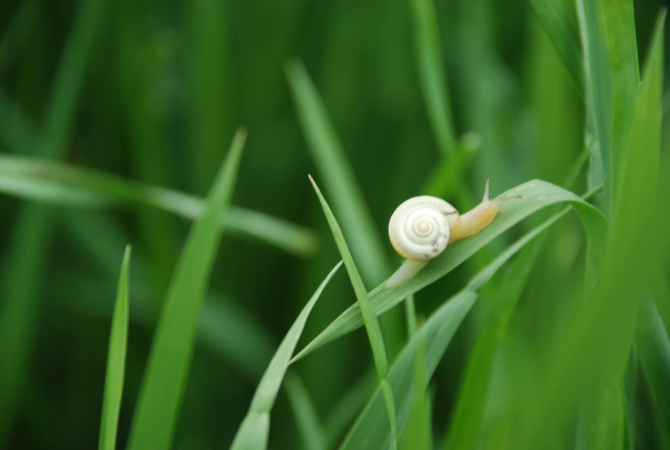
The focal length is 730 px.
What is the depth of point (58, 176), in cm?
19.4
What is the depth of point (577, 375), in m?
0.097
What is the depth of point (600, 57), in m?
0.121
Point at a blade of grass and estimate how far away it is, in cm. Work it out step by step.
Location: (615, 276)
Edges: (551, 437), (662, 11)
Apparent size = √((662 - 551)² + (437 - 11)²) = 440 px
True size ≈ 5.9 cm
Distance = focal length × true size / apparent size = 730 × 5.9 / 440 = 9.8 cm
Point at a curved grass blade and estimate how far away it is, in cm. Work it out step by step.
Location: (464, 252)
Edges: (293, 359), (577, 196)
Apparent size = √((577 - 293)² + (359 - 196)²) = 327 px
True size ≈ 5.6 cm
Distance = focal length × true size / apparent size = 730 × 5.6 / 327 = 12.5 cm
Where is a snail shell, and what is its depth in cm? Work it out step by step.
Location: (421, 227)
Edges: (395, 250), (449, 204)
Apparent size = √((449 - 395)² + (250 - 204)²) = 71 px
True size ≈ 1.4 cm
Distance = focal length × true size / apparent size = 730 × 1.4 / 71 = 14.4 cm
